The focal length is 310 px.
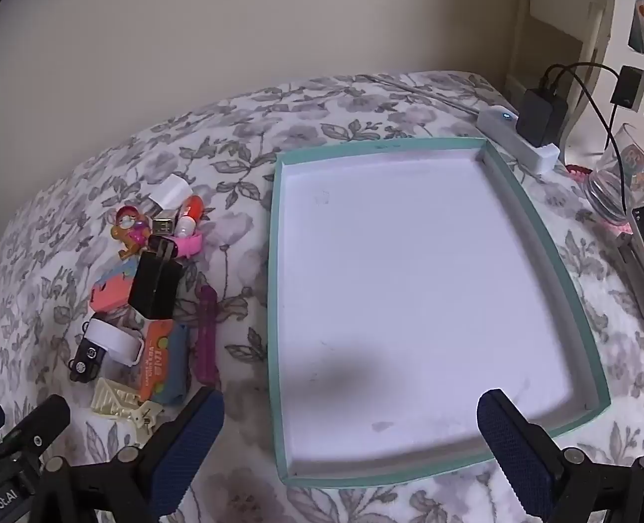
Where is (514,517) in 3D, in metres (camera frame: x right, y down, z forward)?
(0.125, 0.166, 0.117)

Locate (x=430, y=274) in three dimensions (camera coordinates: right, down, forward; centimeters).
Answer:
(8.5, 0.9, 23.1)

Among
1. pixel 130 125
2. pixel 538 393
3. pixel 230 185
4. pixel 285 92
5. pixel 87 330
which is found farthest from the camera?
pixel 130 125

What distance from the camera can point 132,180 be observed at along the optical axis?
0.399 meters

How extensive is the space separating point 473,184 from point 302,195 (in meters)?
0.176

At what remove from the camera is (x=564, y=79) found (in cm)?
45.2

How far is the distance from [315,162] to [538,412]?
30.3 cm

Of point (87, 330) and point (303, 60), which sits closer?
point (87, 330)

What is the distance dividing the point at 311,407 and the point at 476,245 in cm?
18.9

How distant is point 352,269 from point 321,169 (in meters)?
0.129

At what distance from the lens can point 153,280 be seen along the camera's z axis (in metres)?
0.230

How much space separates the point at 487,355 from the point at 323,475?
0.141m

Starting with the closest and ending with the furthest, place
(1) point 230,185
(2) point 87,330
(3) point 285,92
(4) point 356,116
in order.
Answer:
(2) point 87,330, (1) point 230,185, (4) point 356,116, (3) point 285,92

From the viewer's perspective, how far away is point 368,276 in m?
0.239

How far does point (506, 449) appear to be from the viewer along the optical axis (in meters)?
0.069

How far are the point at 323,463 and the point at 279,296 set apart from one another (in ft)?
0.428

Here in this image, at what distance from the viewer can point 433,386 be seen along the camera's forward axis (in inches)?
7.20

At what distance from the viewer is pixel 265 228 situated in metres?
0.289

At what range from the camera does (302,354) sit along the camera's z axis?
0.211m

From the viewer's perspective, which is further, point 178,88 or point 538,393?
point 178,88

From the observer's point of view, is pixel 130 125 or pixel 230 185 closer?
pixel 230 185

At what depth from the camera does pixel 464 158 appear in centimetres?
30.5

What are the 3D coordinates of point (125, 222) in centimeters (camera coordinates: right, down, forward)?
(-22.4, -5.1, 29.6)
